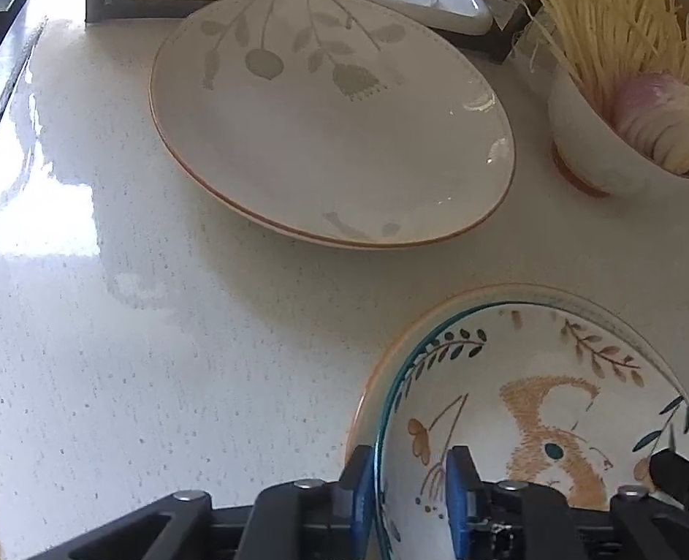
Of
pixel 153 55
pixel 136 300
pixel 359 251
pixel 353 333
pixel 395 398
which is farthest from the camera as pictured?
pixel 153 55

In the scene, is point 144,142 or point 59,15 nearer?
point 144,142

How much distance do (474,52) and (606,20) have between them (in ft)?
0.411

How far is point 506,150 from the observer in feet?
0.890

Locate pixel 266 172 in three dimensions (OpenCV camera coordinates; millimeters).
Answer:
(-39, -53, 264)

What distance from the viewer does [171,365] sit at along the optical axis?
0.205 m

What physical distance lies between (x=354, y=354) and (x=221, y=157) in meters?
0.115

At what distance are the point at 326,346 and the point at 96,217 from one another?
0.391 feet

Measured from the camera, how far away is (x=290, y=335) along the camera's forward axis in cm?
22.6

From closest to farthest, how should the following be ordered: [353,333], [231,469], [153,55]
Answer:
[231,469] < [353,333] < [153,55]

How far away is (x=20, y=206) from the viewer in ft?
0.718

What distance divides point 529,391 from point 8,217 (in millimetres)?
240

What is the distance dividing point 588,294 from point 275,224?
0.609ft

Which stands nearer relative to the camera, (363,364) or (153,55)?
(363,364)

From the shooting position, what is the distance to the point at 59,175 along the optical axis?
0.232 m

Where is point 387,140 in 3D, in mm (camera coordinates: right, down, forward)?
(23, -78, 298)

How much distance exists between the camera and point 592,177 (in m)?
0.304

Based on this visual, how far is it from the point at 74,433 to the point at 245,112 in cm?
17.9

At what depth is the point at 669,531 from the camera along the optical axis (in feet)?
0.245

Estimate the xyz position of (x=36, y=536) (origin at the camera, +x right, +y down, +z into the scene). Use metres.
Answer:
(-0.114, 0.087, 0.157)

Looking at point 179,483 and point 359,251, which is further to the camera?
point 359,251

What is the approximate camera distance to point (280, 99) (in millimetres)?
287

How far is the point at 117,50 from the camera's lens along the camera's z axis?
282 millimetres
